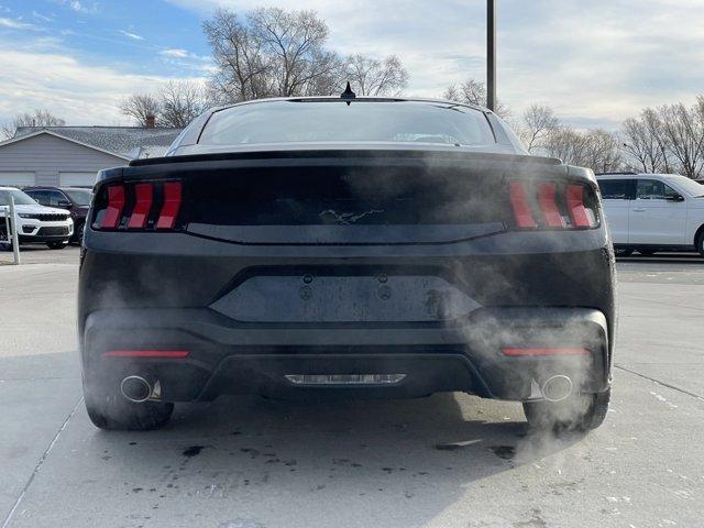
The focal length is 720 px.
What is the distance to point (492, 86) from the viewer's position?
14453 millimetres

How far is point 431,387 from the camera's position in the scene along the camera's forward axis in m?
2.69

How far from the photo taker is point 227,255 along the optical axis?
8.72ft

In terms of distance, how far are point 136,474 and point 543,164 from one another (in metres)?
2.04

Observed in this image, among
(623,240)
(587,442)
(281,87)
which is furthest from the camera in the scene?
(281,87)

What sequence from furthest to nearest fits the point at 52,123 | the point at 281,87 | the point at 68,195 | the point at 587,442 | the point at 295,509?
the point at 52,123, the point at 281,87, the point at 68,195, the point at 587,442, the point at 295,509

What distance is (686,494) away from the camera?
8.98ft

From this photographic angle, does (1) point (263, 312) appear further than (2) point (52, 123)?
No

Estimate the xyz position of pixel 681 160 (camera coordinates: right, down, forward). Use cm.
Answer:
(3420, -1079, 7456)

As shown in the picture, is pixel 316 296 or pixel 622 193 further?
pixel 622 193

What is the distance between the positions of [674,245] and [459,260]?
548 inches

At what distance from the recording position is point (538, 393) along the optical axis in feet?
9.00

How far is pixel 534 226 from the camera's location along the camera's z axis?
8.89ft

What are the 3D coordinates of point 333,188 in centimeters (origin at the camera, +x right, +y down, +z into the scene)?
(-7, -29, 272)

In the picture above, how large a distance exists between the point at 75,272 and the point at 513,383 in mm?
10527

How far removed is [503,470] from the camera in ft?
9.77

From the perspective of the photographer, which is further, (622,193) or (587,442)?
(622,193)

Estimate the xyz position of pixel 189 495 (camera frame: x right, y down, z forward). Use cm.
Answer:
(-62, 88, 274)

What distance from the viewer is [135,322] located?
266 centimetres

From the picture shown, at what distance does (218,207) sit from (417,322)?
869 millimetres

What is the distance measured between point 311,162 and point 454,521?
54.8 inches

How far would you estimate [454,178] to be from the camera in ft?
8.84

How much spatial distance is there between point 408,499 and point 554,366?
74 cm
